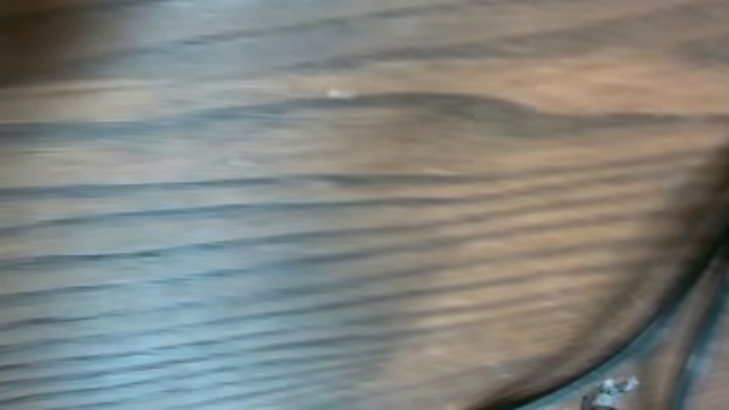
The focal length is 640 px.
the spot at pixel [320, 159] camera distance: 108 mm.
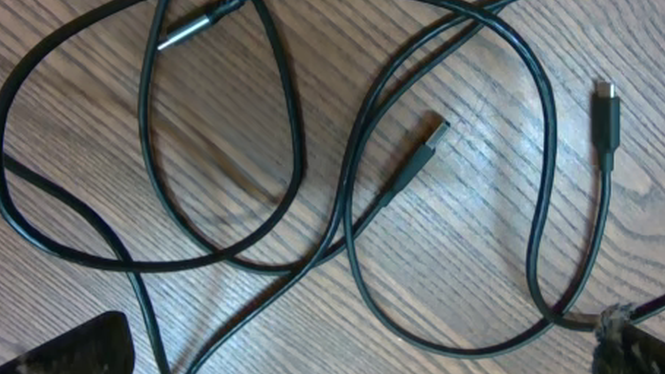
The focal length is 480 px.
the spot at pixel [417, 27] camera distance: 207 mm.
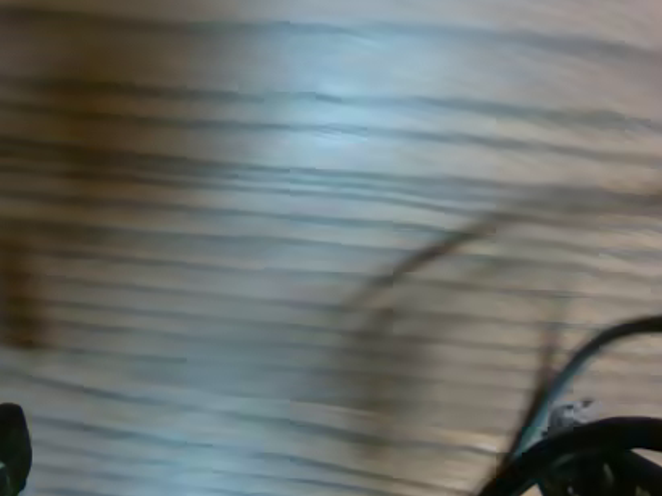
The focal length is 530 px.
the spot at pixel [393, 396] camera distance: 133 mm.
